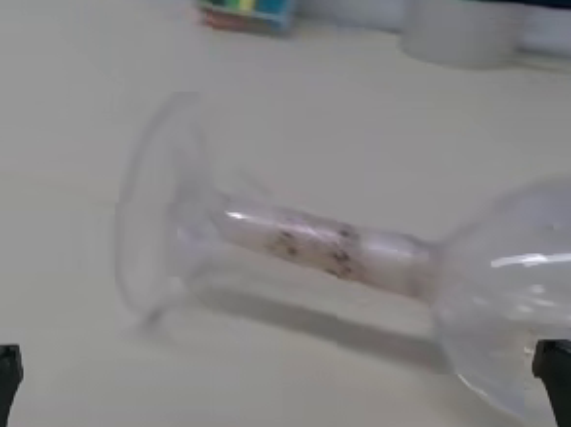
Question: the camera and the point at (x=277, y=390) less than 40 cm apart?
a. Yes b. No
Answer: a

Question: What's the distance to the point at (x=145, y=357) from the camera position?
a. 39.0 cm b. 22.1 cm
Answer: b

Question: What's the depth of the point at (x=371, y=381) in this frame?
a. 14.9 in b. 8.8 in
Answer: b

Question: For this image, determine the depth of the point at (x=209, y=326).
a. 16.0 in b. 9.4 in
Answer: b

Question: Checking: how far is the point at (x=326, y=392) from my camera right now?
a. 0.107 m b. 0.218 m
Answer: b

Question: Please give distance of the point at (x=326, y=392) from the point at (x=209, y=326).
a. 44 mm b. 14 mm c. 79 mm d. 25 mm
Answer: a

